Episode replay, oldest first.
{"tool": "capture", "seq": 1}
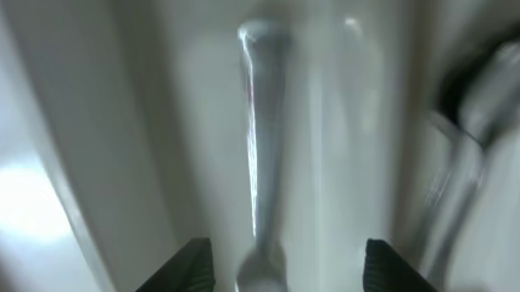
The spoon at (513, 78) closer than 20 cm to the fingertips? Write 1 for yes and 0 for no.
1
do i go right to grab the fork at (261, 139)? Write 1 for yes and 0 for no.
0
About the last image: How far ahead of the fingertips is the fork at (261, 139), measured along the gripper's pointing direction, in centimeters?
~7.9 cm
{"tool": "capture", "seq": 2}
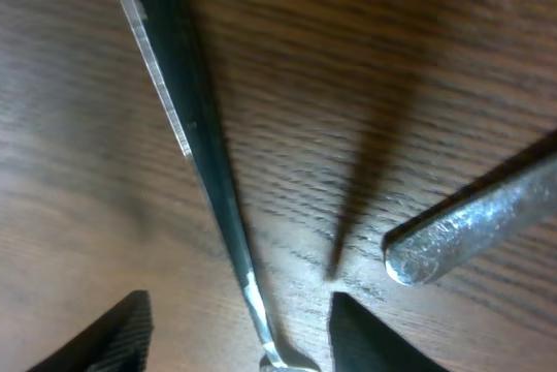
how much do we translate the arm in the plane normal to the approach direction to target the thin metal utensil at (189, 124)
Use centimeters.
1.1 cm left, 5.0 cm up
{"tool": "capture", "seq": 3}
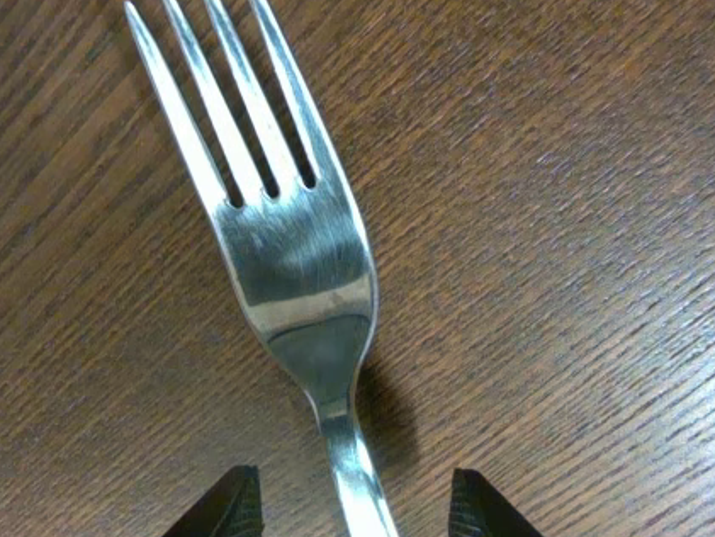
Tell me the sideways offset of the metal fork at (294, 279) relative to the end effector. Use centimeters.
1.0 cm left
